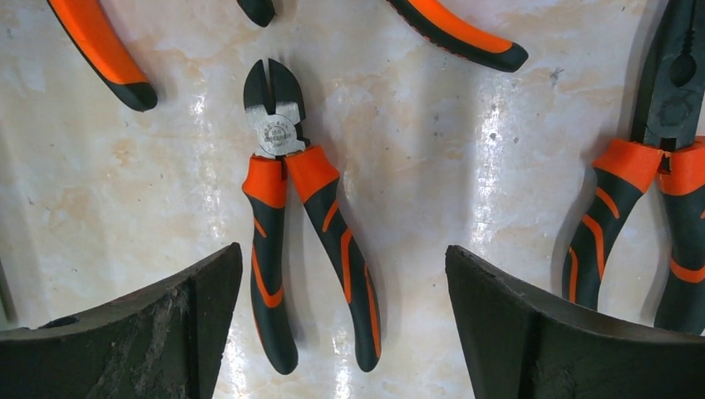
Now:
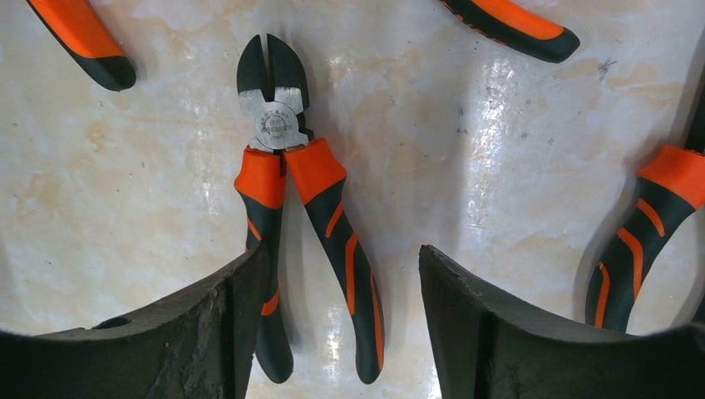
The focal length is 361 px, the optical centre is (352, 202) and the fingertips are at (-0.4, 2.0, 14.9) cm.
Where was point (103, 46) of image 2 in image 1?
[131, 74]
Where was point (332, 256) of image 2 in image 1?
[329, 250]
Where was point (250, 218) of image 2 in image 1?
[256, 217]
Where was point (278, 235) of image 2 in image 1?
[281, 236]
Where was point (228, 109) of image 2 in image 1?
[235, 123]
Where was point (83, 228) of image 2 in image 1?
[107, 236]
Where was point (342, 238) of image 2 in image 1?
[338, 232]
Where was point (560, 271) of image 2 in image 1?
[536, 258]
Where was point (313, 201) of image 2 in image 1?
[311, 199]
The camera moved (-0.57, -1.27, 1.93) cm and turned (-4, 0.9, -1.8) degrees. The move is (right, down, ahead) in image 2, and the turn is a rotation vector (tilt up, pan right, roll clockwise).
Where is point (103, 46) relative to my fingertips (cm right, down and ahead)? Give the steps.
Same point in image 1: (131, 74)
Lens distortion: small
With the camera's turn undone = (131, 74) rotated by (4, -0.9, 1.8) degrees = (121, 36)
Parallax in x = 121 − 103 = 18 px
Pixels from centre = 121 − 352 = -231 px
Depth = (focal length × move right − pixels from centre × move ahead) ÷ parallax = (361 × (-0.57) − (-231) × 1.93) ÷ 18 = (-205.77 − (-445.83)) ÷ 18 = 240.06 ÷ 18 = 13.3 cm
Right of the camera = (x − centre x) × depth ÷ focal length = (103 − 352) × 13.3 ÷ 361 = -9.2 cm
Down from the camera = (y − centre y) × depth ÷ focal length = (46 − 202) × 13.3 ÷ 361 = -5.7 cm
Offset = (right, down, depth) − fingertips = (-9.2, -5.7, 13.3) − (-0.4, 2.0, 14.9) = (-8.8, -7.7, -1.6) cm
Is that point where the fingertips would close? no
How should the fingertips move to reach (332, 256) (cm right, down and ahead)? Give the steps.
Same point in image 1: (329, 250)
Lens distortion: small
With the camera's turn undone = (329, 250) rotated by (4, -0.9, 1.8) degrees = (322, 224)
Parallax in y = 224 − 256 = -32 px
Pixels from centre = 224 − 202 = 22 px
Depth = (focal length × move down − pixels from centre × move ahead) ÷ parallax = (361 × (-1.27) − 22 × 1.93) ÷ (-32) = (-458.47 − 42.46) ÷ (-32) = -500.93 ÷ (-32) = 15.7 cm
Right of the camera = (x − centre x) × depth ÷ focal length = (332 − 352) × 15.7 ÷ 361 = -0.9 cm
Down from the camera = (y − centre y) × depth ÷ focal length = (256 − 202) × 15.7 ÷ 361 = 2.3 cm
Offset = (right, down, depth) − fingertips = (-0.9, 2.3, 15.7) − (-0.4, 2.0, 14.9) = (-0.5, 0.3, 0.8) cm
Is that point where the fingertips would close? yes
